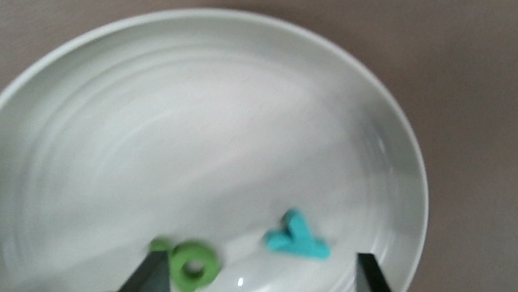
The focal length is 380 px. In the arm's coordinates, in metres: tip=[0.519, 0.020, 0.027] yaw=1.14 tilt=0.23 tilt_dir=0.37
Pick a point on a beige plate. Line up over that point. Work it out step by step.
Beige plate: pixel (405, 147)
Where the gripper would land: (259, 235)
Error right in the picture ~ 0.065 m
Error up in the picture ~ 0.048 m
Picture right, in the arm's axes = (cos(yaw), sin(yaw)) = (cos(1.14), sin(1.14)) = (0.418, 0.909)
Picture up, in the arm's axes = (-sin(yaw), cos(yaw)) = (-0.909, 0.418)
Move = error right * picture right + error up * picture up = 0.065 * (0.418, 0.909) + 0.048 * (-0.909, 0.418) = (-0.016, 0.079) m
Target = tip + move = (0.519, 0.020) + (-0.016, 0.079) = (0.503, 0.099) m
Length of the move = sqrt((-0.016)**2 + 0.079**2) = 0.081 m
Lined up to begin with (within 0.02 m)? 0.081 >= 0.02, so no
